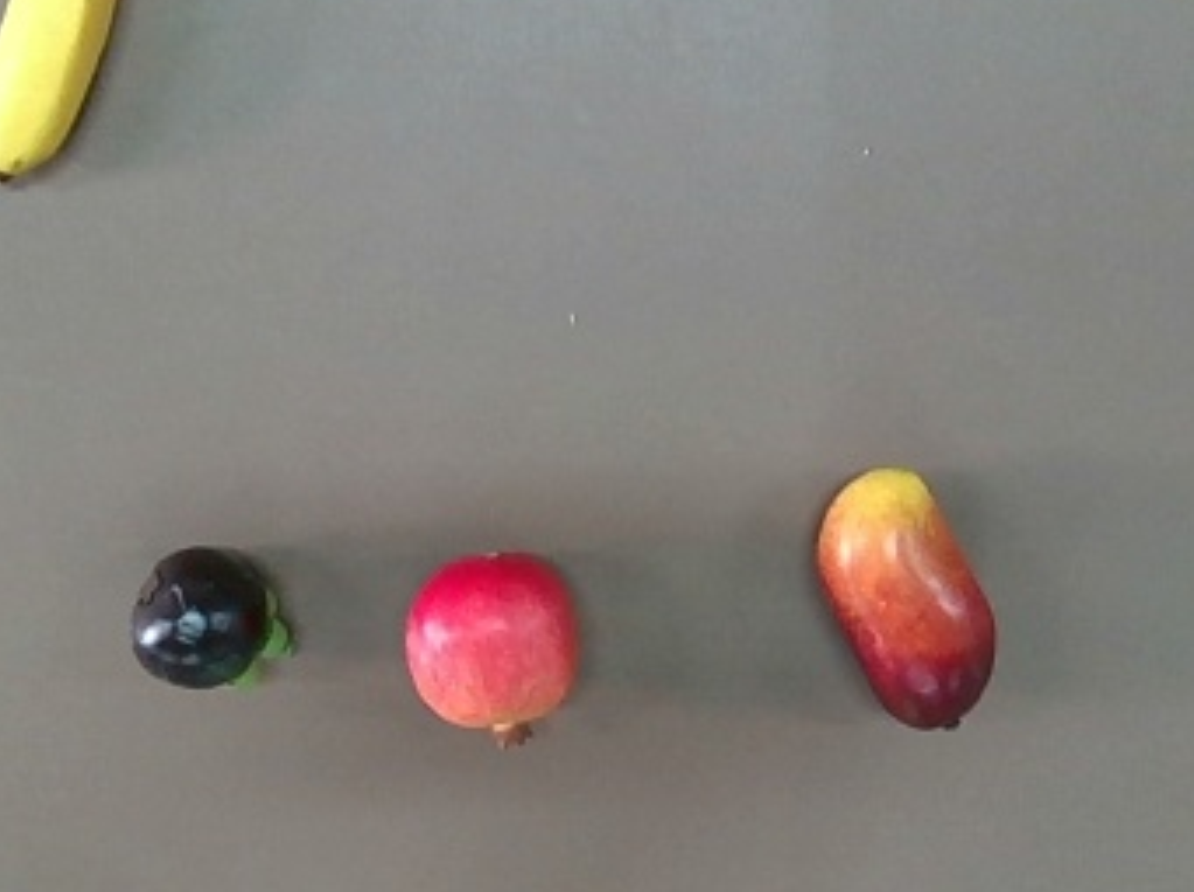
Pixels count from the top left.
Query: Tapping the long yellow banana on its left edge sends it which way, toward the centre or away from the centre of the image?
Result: toward the centre
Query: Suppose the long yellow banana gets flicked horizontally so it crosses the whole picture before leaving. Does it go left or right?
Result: right
